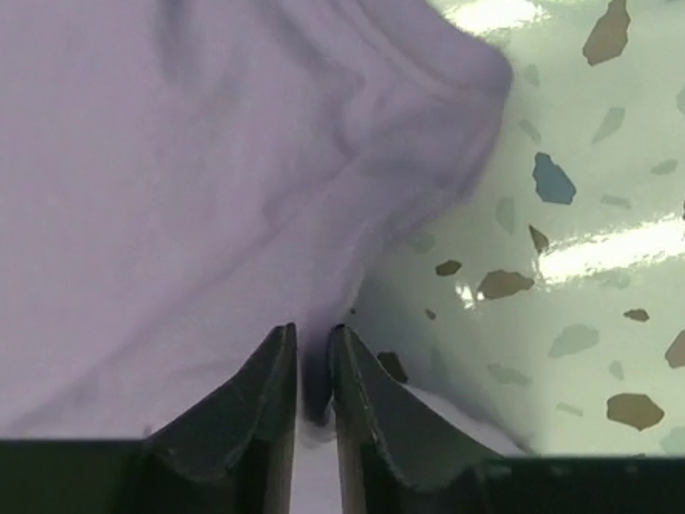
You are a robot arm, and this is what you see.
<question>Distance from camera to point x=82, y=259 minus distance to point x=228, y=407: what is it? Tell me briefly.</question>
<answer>Roughly 0.178m farther from the camera.</answer>
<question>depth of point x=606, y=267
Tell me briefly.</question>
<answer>Close to 0.234m.</answer>
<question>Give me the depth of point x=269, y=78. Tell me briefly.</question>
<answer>About 0.231m from the camera.</answer>
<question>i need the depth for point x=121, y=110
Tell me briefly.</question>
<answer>Depth: 0.246m.</answer>
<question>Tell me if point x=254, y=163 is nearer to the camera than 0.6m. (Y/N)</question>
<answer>Y.</answer>
